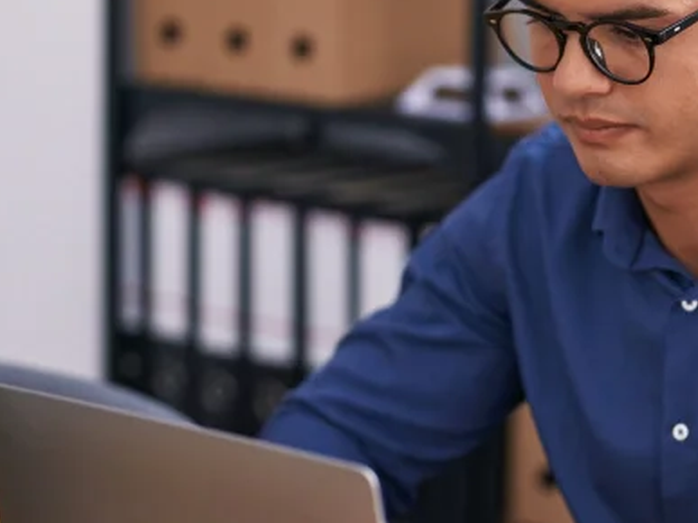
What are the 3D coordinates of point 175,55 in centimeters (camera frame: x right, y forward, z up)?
(-27, 356, 32)

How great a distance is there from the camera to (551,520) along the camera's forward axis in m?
3.24

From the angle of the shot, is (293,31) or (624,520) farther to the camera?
(293,31)

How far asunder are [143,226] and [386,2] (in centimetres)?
52

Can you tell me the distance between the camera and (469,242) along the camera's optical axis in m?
1.90

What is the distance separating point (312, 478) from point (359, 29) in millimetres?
2209

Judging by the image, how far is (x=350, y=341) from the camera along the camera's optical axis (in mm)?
1928

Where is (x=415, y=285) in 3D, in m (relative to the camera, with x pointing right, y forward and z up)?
(0.06, 1.93, -0.02)

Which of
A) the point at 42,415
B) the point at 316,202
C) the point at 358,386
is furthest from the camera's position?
the point at 316,202

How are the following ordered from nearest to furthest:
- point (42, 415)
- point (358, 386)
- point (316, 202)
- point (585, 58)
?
point (42, 415) < point (585, 58) < point (358, 386) < point (316, 202)

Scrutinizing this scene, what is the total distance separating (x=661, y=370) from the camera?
5.77 ft

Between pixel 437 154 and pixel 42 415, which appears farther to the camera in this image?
pixel 437 154

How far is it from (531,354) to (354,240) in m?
1.41

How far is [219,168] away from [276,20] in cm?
26

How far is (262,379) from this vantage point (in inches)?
134

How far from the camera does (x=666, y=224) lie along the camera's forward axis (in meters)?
1.76

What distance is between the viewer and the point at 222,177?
345 centimetres

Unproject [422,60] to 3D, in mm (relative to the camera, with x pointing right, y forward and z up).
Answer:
(112, 3493, 304)

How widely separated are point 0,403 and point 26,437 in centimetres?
2

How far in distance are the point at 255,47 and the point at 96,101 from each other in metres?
0.35

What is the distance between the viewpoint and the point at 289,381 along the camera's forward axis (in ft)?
11.0

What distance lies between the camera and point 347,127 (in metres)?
3.78

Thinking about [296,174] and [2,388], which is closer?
[2,388]
